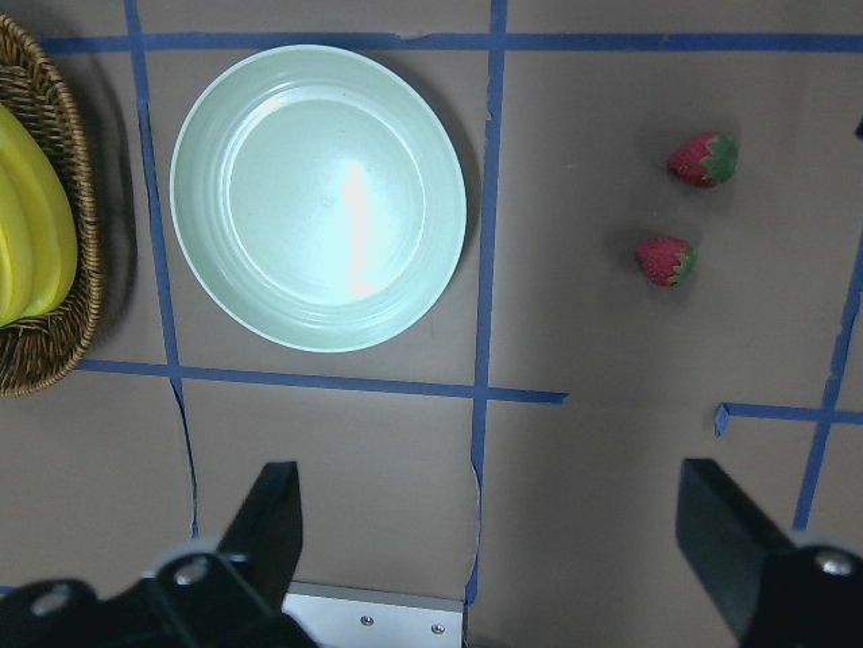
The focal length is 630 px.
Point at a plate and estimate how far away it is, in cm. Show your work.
Pixel: (318, 209)
Edges: (318, 46), (318, 350)
Size in the image = 350 - 46 = 304 px
Real size ≈ 19.6 cm
Depth = focal length * real size / size in the image = 630 * 19.6 / 304 = 40.6 cm
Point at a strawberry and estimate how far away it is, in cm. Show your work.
Pixel: (705, 161)
Edges: (687, 142), (726, 180)
Size in the image = sqrt((726 - 687)^2 + (180 - 142)^2) = 54 px
Real size ≈ 3.1 cm
Depth = focal length * real size / size in the image = 630 * 3.1 / 54 = 36.2 cm
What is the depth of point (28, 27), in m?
0.42
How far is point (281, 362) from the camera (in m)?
0.47
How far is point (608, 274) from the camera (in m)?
0.42
